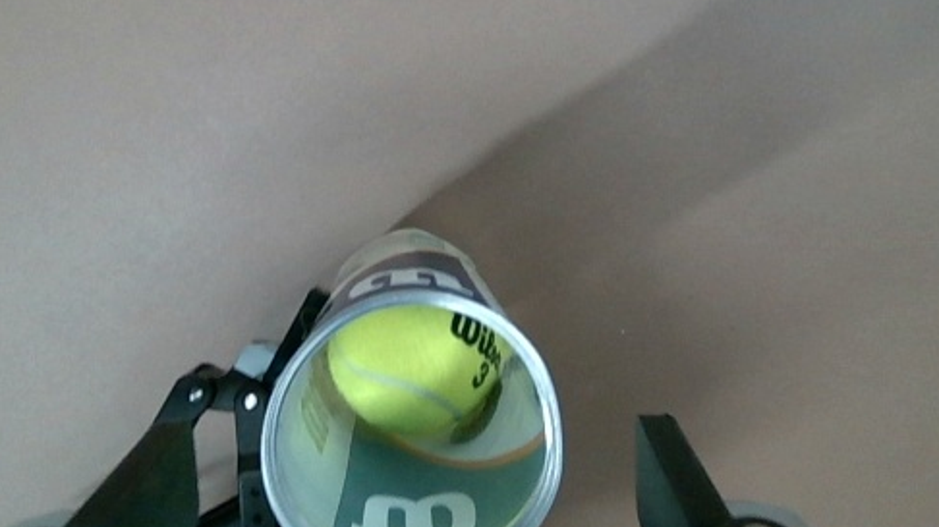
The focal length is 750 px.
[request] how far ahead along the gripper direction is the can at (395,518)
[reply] 50 millimetres
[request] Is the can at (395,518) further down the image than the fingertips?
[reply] yes
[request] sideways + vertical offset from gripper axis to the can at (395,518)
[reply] left 10 millimetres and down 53 millimetres
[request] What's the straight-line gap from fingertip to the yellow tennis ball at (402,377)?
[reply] 74 millimetres
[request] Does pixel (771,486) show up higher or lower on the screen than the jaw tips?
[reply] lower
